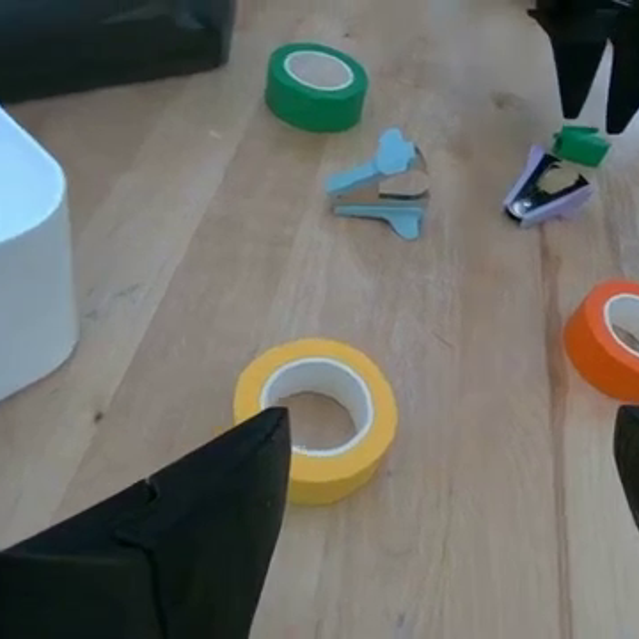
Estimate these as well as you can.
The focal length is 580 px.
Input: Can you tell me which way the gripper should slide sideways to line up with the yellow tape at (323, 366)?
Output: left
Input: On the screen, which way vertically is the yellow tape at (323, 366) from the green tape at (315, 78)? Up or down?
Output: down
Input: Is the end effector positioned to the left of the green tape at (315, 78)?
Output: no
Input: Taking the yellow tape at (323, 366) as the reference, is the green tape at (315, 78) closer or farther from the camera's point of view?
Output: farther
